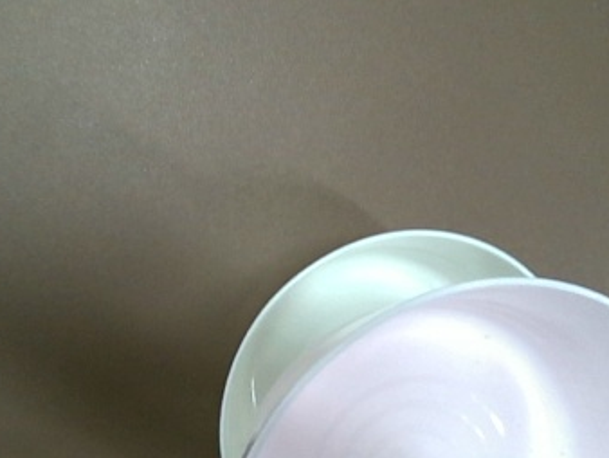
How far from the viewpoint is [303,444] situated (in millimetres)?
177

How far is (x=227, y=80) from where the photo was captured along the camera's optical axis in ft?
0.79

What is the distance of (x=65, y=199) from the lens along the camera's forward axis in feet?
0.76

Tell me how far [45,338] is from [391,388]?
0.401 ft

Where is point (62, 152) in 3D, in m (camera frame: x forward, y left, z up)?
(0.229, 0.080, 0.025)

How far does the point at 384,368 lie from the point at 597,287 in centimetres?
13.8

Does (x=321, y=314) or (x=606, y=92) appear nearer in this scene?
(x=321, y=314)

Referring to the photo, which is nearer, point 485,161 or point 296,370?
point 296,370

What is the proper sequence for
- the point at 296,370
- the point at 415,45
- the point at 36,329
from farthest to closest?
the point at 415,45
the point at 36,329
the point at 296,370

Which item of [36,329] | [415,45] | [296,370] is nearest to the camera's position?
[296,370]

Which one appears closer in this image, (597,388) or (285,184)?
(597,388)

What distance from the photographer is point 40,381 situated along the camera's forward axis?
233mm

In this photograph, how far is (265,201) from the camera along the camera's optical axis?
0.25 meters

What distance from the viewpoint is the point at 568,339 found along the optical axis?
0.552ft

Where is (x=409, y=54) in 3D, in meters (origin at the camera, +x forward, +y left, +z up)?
(0.254, -0.037, 0.062)

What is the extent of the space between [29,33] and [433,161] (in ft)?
0.48

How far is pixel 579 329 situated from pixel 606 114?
0.14 metres

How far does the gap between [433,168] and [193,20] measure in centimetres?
10.0

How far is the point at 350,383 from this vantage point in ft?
0.58

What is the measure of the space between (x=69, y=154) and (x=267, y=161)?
0.219 ft

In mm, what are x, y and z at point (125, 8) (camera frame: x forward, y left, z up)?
(230, 59, 72)

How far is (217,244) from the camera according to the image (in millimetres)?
243

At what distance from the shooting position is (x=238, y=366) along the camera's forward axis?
244 mm
